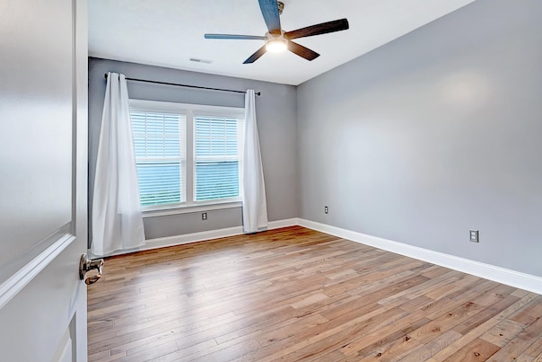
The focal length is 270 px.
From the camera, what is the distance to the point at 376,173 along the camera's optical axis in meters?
3.73

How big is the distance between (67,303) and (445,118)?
340cm

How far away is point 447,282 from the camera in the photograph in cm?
262

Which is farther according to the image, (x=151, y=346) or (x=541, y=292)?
(x=541, y=292)

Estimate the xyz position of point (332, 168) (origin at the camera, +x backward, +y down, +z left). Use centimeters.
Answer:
(-446, -21, -101)

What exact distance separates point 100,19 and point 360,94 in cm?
324

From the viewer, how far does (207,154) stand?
4.45m

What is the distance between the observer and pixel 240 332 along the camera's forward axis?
1926mm

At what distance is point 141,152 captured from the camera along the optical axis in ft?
13.0

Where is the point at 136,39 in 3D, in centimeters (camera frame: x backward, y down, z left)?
(-320, -166, 156)

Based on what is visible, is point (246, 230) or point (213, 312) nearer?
point (213, 312)

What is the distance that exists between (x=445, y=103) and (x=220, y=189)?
3.34 m

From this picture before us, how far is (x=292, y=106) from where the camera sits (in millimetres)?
5183

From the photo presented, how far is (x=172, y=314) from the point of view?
2.20 metres

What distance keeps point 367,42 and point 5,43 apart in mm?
3765

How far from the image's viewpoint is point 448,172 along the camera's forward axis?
2923mm

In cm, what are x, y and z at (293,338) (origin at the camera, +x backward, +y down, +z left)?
(-185, 105, -15)

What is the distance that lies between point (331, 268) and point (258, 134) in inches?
105

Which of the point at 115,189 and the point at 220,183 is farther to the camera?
the point at 220,183

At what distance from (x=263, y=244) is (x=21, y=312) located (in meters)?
3.69

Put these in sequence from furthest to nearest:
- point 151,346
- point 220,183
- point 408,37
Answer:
point 220,183 > point 408,37 > point 151,346

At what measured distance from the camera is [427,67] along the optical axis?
3.06 meters

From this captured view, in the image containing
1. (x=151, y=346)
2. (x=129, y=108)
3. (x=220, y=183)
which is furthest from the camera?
(x=220, y=183)
